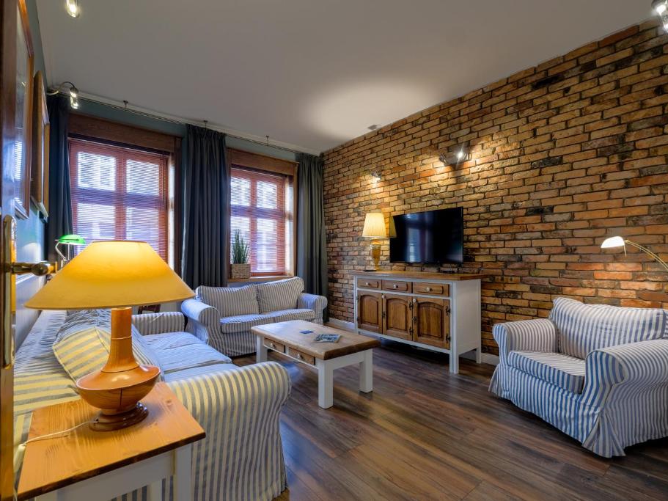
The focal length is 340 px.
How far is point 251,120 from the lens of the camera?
14.6ft

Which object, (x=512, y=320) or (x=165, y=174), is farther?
(x=165, y=174)

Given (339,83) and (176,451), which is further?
(339,83)

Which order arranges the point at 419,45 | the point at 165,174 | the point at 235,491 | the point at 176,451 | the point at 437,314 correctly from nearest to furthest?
the point at 176,451 → the point at 235,491 → the point at 419,45 → the point at 437,314 → the point at 165,174

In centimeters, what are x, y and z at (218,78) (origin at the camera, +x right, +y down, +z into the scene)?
(-114, -170, 343)

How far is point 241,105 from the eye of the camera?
4.03m

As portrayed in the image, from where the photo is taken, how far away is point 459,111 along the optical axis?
3.78m

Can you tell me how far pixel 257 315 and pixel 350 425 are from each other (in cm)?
220

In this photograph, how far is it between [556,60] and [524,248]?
68.0 inches

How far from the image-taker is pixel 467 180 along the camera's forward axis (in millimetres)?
3720

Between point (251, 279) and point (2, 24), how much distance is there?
4.50 m

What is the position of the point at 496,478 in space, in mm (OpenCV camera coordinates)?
(831, 1168, 1718)

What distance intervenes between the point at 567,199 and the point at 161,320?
12.7ft

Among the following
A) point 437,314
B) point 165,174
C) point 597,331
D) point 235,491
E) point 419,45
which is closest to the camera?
point 235,491

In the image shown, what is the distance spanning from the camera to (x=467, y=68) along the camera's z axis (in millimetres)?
3198

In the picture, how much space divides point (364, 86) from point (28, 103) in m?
2.71

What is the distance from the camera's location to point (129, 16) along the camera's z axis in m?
2.58

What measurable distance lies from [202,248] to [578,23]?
4386 mm

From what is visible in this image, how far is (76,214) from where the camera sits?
3.85m

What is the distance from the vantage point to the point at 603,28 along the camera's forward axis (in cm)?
265

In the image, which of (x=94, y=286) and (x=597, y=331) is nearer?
(x=94, y=286)

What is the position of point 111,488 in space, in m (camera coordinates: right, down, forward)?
(-0.60, 0.64, 0.95)

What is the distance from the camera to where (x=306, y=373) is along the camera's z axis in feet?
10.6
